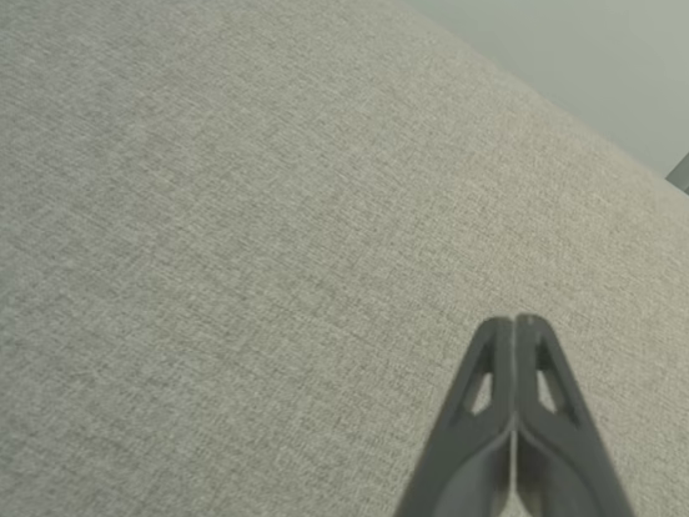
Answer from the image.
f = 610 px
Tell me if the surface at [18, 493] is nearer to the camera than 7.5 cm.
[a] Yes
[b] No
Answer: [b] No
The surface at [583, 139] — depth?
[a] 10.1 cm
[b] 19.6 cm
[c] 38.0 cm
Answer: [c] 38.0 cm
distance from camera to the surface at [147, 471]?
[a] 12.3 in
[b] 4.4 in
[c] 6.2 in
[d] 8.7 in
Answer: [c] 6.2 in
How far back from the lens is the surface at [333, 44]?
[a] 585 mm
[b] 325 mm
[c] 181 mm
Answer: [b] 325 mm
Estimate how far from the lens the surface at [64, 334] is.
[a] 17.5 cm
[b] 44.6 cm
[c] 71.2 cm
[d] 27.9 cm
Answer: [a] 17.5 cm
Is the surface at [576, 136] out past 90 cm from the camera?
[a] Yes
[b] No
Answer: [b] No
